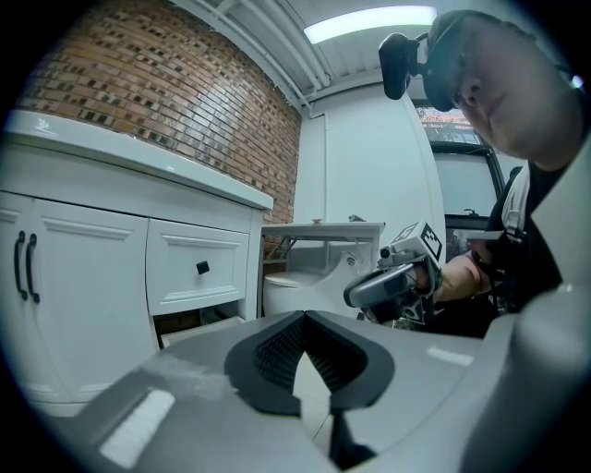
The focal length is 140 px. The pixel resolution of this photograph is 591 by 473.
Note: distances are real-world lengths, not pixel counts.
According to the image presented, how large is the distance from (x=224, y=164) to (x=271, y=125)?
78.4 centimetres

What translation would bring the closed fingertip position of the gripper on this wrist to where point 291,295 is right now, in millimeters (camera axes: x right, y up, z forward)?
(-42, -250, 598)

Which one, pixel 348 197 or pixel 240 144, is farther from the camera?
pixel 348 197

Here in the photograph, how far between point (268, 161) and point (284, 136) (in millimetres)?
520

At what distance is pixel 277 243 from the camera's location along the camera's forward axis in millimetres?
1197

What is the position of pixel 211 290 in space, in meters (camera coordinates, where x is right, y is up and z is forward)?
(-0.249, -0.152, 0.353)

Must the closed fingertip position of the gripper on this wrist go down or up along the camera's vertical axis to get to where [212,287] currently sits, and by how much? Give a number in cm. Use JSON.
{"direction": "down", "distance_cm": 9.2}

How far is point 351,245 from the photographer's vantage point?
1132 millimetres

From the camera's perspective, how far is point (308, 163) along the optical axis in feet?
5.075

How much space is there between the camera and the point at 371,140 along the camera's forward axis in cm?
120.6

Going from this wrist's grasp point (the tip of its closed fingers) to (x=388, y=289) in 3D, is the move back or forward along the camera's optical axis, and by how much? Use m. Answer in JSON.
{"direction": "forward", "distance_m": 0.043}

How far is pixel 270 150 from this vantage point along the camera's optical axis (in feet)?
3.921

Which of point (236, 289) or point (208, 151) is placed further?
point (208, 151)

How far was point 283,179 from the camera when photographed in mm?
1394

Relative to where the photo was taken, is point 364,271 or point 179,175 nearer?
point 179,175

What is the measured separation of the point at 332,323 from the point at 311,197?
4.869 feet

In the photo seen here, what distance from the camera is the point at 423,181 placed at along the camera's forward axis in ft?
3.089

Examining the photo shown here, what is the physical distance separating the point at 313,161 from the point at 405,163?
0.992 m

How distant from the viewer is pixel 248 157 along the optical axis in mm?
992

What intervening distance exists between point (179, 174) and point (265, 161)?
1060 mm

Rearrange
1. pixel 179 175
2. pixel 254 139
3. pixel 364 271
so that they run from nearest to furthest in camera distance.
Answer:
1. pixel 179 175
2. pixel 364 271
3. pixel 254 139

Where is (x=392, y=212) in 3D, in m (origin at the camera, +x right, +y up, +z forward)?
(0.826, 0.219, 1.063)

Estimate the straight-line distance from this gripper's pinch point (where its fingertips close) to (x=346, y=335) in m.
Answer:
0.050

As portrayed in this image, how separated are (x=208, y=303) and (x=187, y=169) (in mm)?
358

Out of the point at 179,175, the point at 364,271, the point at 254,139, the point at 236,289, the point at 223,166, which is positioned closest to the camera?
the point at 179,175

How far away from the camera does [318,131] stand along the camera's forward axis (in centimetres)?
154.9

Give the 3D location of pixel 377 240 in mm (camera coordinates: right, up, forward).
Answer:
(377, -12, 608)
